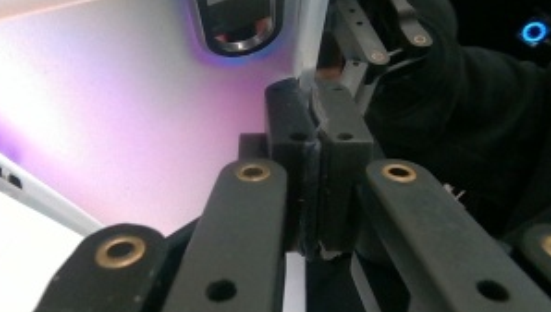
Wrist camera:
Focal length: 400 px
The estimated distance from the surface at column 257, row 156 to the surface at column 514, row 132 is 366 millimeters.
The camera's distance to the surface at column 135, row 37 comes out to 115 millimeters.
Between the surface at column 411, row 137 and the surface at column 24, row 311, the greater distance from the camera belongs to the surface at column 411, row 137.
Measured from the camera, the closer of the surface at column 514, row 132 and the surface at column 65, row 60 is the surface at column 65, row 60.
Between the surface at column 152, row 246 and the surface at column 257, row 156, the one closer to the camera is the surface at column 152, row 246.
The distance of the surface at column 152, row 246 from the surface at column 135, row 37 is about 72 millimeters.
